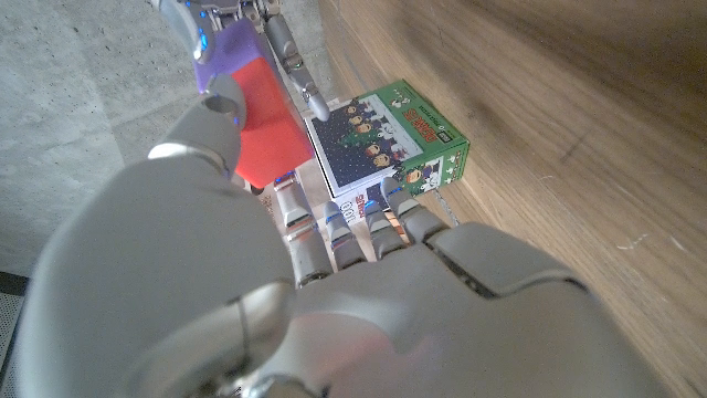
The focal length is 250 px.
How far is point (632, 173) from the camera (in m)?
0.133
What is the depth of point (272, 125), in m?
0.120
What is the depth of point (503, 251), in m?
0.069
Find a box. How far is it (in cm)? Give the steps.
Location: (387, 136)
Opposite edges: (323, 171), (449, 123)
Apparent span = √((449 - 323)² + (171 - 123)²) = 135 px
Actual span ≈ 14.9 cm
Distance = focal length × actual span / apparent span = 250 × 14.9 / 135 = 27.6 cm
